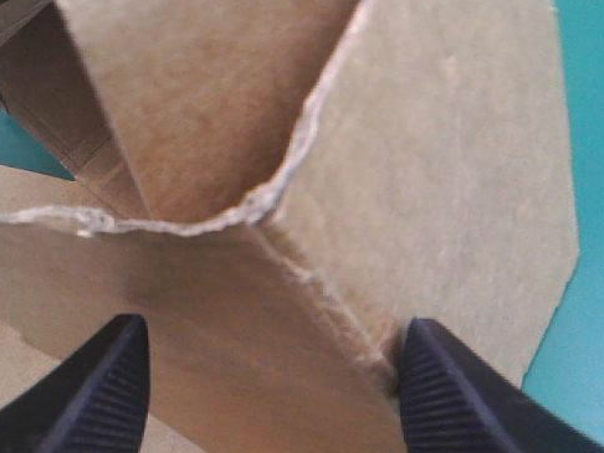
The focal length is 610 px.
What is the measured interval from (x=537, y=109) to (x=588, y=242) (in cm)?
9.8

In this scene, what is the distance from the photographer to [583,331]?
0.230 meters

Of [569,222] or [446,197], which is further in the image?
[569,222]

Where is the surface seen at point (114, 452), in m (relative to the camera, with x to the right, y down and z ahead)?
(-0.031, 0.037, 0.101)

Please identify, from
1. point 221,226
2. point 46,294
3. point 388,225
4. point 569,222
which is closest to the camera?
point 221,226

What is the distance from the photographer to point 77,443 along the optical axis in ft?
0.270

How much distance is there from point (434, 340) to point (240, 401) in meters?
0.075

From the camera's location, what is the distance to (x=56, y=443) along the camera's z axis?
75 mm

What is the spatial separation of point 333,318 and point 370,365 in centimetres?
1.9

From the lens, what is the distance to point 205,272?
101 millimetres

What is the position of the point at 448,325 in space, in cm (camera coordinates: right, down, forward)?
(3.5, 2.3, 15.0)

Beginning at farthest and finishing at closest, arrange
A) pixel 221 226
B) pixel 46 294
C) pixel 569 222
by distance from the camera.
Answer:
pixel 569 222 > pixel 46 294 > pixel 221 226

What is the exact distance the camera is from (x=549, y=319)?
236 mm

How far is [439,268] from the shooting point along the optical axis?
13.7 centimetres

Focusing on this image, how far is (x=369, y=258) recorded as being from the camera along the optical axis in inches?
4.30

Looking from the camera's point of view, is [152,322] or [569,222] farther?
[569,222]

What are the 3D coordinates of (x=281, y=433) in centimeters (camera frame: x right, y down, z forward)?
(-0.6, 6.1, 18.5)

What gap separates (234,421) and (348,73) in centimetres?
12.9

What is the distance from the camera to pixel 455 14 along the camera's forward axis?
0.119 metres

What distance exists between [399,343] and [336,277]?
32mm

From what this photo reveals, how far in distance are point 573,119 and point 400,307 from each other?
191 millimetres

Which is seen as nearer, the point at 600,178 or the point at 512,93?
the point at 512,93

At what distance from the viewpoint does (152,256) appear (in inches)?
4.05
